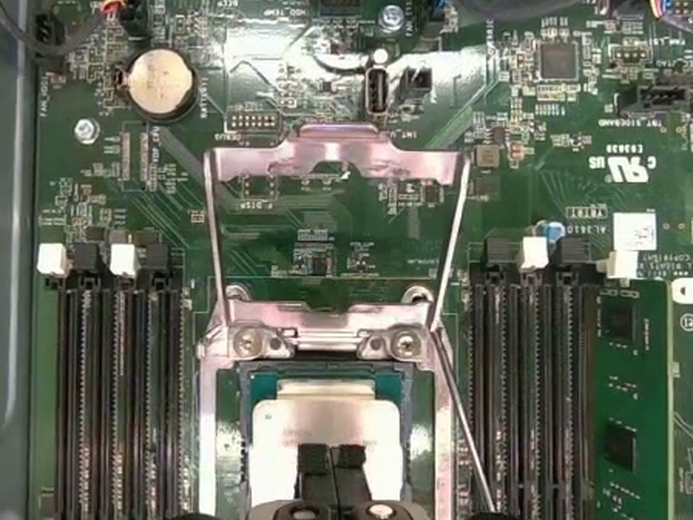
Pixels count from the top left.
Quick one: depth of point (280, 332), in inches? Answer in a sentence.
The photo places point (280, 332) at a depth of 7.1in.

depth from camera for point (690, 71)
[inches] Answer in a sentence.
The distance from the camera to point (690, 71) is 7.6in.

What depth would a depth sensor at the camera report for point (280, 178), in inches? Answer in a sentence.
Relative to the camera, point (280, 178) sits at a depth of 7.3in.

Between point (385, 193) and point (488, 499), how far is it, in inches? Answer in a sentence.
distance from point (488, 499) to point (385, 193) is roughly 3.8in

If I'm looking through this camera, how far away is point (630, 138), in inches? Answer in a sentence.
In this image, the depth of point (630, 138) is roughly 7.6in.

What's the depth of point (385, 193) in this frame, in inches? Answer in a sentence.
Measured from the camera, point (385, 193) is 7.4in away.

